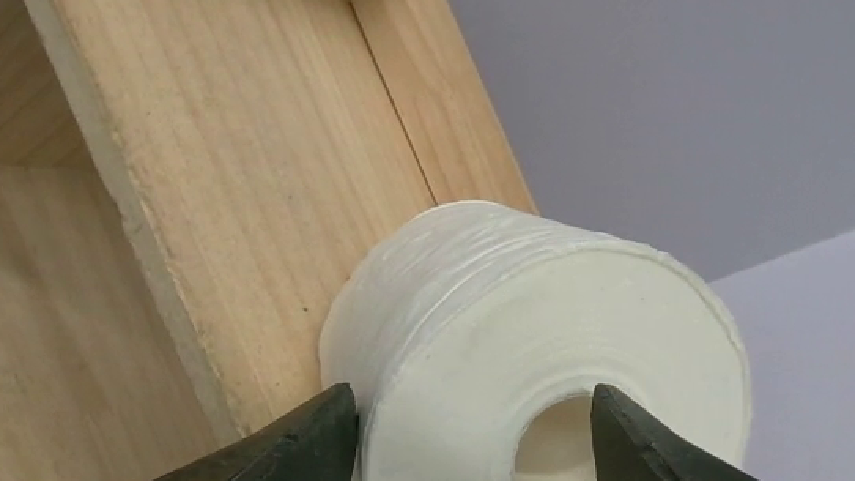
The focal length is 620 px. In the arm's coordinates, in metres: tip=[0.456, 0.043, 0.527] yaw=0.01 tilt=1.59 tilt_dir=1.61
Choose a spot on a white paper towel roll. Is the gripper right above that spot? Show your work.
White paper towel roll: pixel (476, 328)
Going straight down, the gripper lands at: (471, 398)
Gap right in the picture ≈ -0.014 m
Gap up in the picture ≈ 0.007 m
Picture right, in the arm's axes = (cos(yaw), sin(yaw)) = (cos(0.01), sin(0.01)) = (1.000, 0.010)
Picture up, in the arm's axes = (-sin(yaw), cos(yaw)) = (-0.010, 1.000)
Move = gap right × picture right + gap up × picture up = -0.014 × (1.000, 0.010) + 0.007 × (-0.010, 1.000) = (-0.014, 0.007) m
New position = tip + move = (0.456, 0.043) + (-0.014, 0.007) = (0.442, 0.050) m
Length of the move = √((-0.014)² + 0.007²) = 0.016 m
Lined up (within 0.02 m)? 0.016 < 0.02, so yes
